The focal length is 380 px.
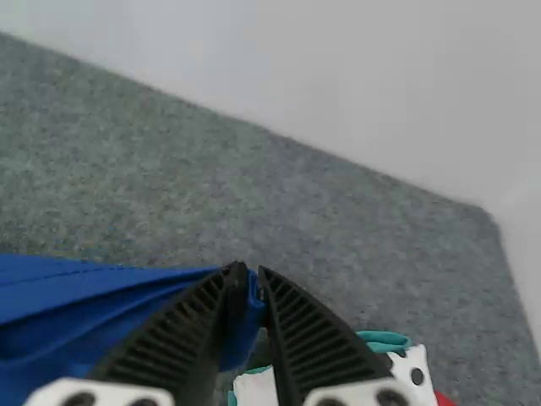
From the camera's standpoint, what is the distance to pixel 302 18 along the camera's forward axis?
416 mm

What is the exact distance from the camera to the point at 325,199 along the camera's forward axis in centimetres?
46.8

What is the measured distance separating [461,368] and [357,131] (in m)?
0.315

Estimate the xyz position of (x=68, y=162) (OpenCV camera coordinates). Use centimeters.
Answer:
(-20.0, -3.9, 36.6)

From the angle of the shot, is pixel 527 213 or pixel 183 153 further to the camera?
pixel 527 213

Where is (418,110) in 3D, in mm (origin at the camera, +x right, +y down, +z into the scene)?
(186, -123, 505)

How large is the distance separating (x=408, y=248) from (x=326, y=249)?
0.125 metres

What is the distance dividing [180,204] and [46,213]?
0.115 meters

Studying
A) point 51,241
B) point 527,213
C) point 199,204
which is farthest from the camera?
point 527,213

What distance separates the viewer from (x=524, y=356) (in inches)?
17.98

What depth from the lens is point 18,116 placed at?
1.226 feet

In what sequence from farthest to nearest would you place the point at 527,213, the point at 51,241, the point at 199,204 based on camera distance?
the point at 527,213 > the point at 199,204 > the point at 51,241

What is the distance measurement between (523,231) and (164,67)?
557 mm

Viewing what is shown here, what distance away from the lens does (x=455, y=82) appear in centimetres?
47.2

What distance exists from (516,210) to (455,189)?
9.4cm

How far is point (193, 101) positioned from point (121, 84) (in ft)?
0.290

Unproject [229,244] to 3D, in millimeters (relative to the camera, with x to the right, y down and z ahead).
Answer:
(-48, 41, 380)

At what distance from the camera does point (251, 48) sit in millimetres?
445

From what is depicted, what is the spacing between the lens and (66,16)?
411 millimetres

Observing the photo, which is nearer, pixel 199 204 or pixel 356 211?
pixel 199 204

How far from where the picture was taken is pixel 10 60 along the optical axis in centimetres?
40.7

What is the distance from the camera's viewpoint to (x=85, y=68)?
441mm

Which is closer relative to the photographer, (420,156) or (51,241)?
(51,241)
